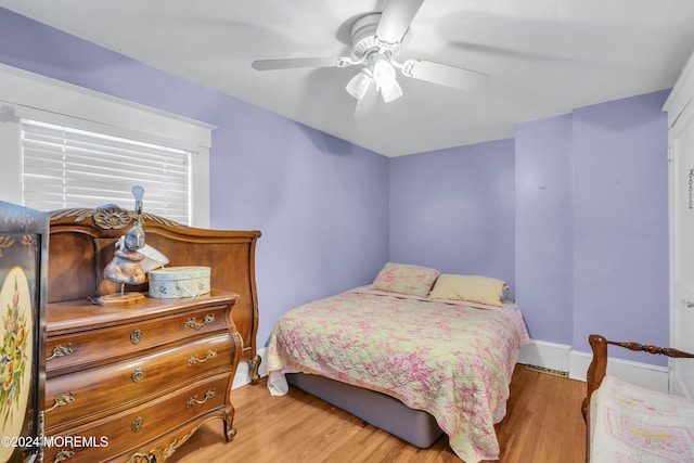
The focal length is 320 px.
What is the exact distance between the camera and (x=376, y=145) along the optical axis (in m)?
3.84

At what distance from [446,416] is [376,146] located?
298cm

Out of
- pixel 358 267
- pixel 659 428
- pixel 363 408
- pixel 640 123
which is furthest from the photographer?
pixel 358 267

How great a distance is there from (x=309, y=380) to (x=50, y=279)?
170 centimetres

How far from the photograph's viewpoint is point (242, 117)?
258 cm

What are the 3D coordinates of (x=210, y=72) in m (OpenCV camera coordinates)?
(-0.91, -1.06, 2.13)

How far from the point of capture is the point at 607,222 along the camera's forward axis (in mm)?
2590

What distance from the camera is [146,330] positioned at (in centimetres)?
146

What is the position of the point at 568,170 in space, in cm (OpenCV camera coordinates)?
(198, -54, 285)

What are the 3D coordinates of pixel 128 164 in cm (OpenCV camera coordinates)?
(-136, -42, 199)

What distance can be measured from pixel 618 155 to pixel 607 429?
7.34 ft

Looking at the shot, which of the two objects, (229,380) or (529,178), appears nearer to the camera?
(229,380)

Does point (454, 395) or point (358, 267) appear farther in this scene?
point (358, 267)

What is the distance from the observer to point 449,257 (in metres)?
3.90

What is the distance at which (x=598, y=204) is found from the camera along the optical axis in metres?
2.63

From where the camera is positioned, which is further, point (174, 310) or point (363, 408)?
point (363, 408)

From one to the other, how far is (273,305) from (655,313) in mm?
2996

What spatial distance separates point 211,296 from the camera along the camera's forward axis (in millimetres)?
1746

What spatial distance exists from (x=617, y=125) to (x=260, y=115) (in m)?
2.91

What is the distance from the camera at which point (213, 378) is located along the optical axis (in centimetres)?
174

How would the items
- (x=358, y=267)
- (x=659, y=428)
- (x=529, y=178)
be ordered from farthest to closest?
(x=358, y=267) > (x=529, y=178) > (x=659, y=428)

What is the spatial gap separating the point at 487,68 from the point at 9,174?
2.70 m

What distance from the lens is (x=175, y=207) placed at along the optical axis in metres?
2.22
